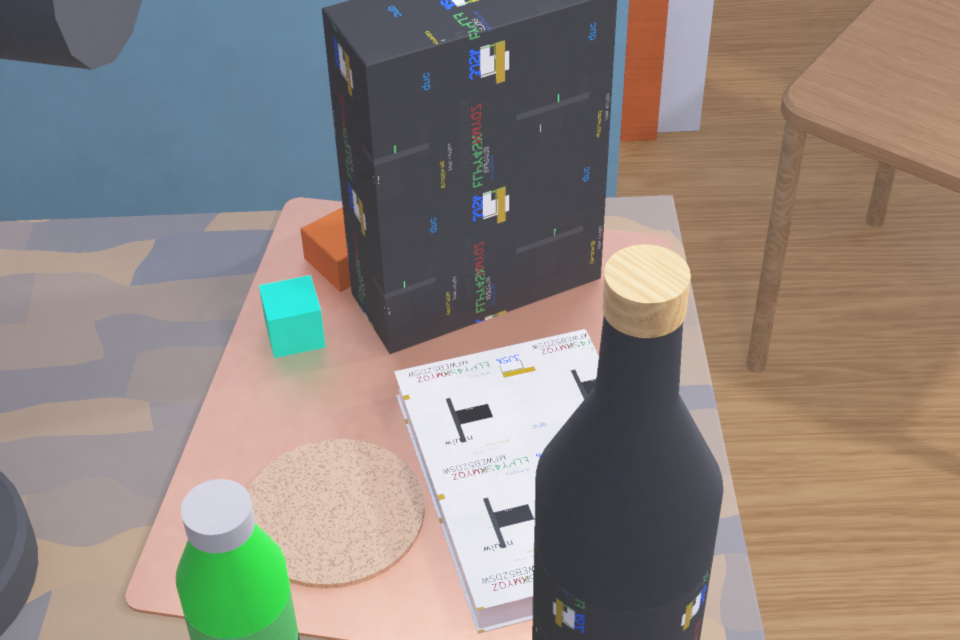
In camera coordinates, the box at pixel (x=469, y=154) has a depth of 831 millimetres.
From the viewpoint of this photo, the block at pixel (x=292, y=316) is 889 millimetres away.
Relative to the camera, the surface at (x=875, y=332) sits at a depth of 2136 millimetres.
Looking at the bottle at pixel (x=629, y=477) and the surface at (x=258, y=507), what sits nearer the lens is the bottle at pixel (x=629, y=477).
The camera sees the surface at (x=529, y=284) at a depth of 926 millimetres.
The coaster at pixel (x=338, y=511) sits 819 millimetres from the camera.
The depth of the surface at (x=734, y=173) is 2396 millimetres.
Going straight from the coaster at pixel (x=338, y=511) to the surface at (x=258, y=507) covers 45 millimetres.
